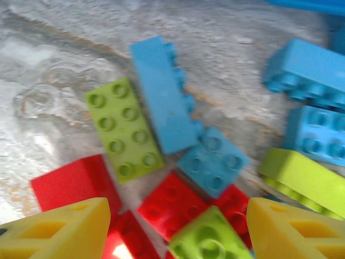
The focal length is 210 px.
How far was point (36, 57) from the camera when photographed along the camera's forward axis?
5.79 inches

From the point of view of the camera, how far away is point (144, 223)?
14.3 centimetres

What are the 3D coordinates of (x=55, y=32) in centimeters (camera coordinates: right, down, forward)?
(-8.4, -6.9, 14.8)

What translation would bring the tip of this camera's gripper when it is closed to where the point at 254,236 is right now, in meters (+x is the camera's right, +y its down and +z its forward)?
(0.031, 0.008, -0.009)

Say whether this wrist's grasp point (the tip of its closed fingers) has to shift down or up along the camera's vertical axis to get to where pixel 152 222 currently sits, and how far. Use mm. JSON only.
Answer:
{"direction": "down", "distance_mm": 19}

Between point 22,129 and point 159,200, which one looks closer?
point 159,200

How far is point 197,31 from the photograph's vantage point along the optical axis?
0.148 m

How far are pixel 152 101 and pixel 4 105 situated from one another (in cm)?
11.2

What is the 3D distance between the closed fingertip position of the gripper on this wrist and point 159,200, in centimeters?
3.3

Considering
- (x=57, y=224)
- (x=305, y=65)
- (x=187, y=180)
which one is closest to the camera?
(x=57, y=224)

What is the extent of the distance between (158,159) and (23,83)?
0.359ft

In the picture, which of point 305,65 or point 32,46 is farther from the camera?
point 32,46

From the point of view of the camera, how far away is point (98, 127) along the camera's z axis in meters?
0.133

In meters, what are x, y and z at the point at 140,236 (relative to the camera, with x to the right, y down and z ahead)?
(-0.022, 0.067, 0.131)

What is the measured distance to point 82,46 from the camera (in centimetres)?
14.7

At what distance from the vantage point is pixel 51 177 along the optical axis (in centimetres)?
11.4

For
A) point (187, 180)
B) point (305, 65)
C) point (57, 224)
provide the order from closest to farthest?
1. point (57, 224)
2. point (305, 65)
3. point (187, 180)

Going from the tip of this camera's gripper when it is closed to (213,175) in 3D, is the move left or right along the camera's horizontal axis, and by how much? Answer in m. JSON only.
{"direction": "right", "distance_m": 0.021}

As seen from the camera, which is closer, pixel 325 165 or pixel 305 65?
pixel 305 65

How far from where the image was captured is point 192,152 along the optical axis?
0.414 ft

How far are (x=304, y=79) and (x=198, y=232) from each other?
3.99 inches

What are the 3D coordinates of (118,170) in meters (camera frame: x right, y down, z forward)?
(-0.035, 0.026, 0.132)

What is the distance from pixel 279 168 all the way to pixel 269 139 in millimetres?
30

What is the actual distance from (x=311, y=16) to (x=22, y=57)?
0.674 ft

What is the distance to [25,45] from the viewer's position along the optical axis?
0.147 meters

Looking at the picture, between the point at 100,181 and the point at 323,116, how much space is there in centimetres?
13.9

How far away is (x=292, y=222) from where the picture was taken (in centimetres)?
6.7
